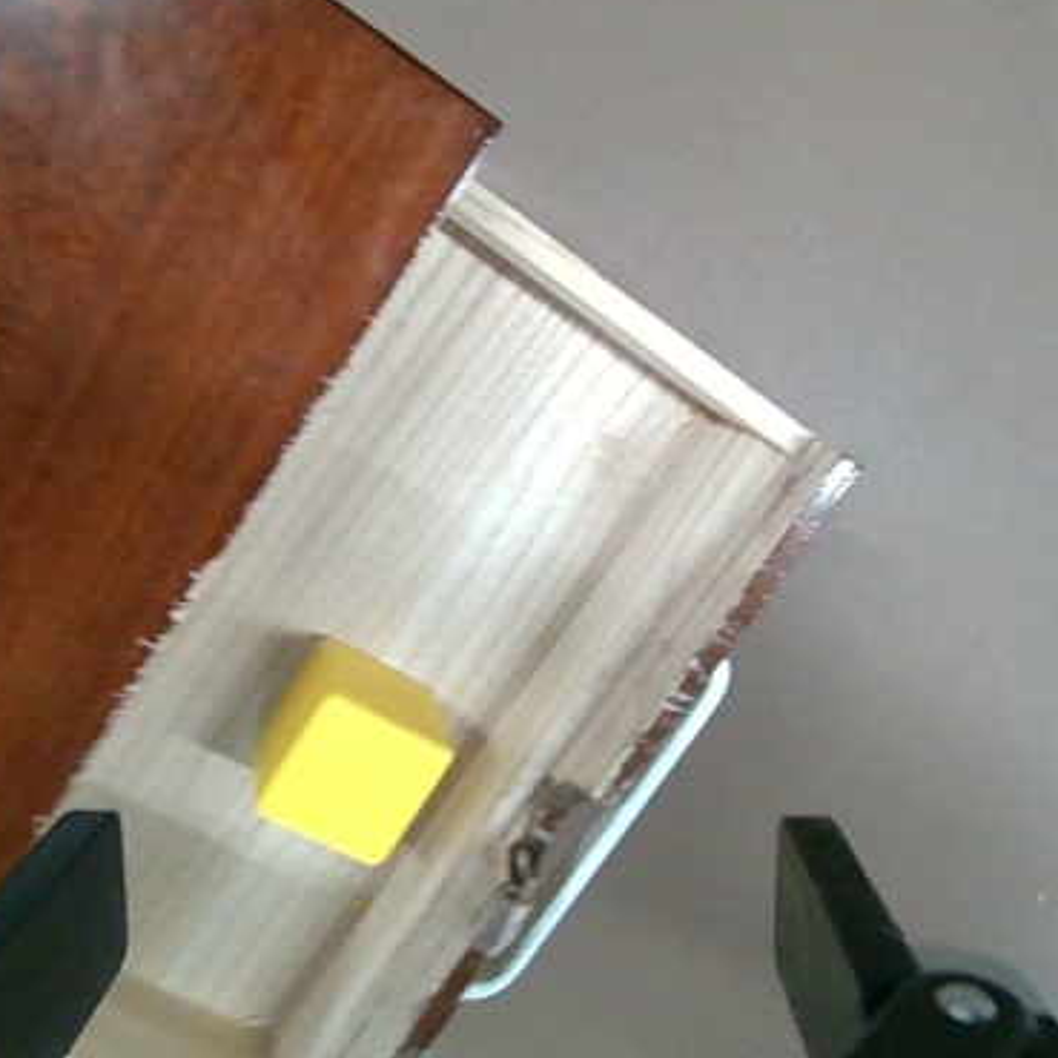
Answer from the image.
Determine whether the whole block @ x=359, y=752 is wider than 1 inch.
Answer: yes
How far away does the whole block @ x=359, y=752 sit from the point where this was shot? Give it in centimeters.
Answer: approx. 36.5 centimeters
